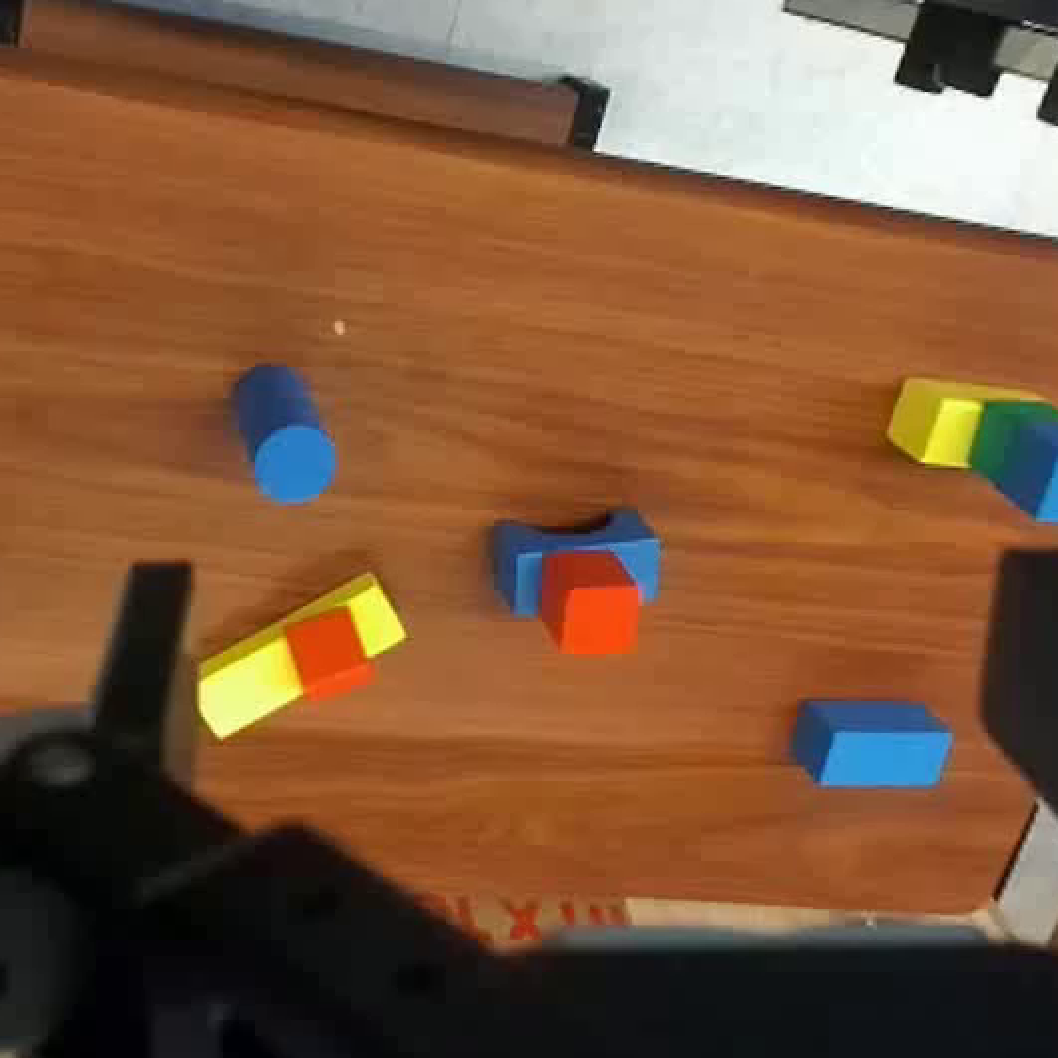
If the fingers spread to 3 inches, is the orange block at (584, 592) too wide for them? Return a boolean. false
left or right: which way does the orange block at (584, 592) go to reach the blue block at (869, 742)? right
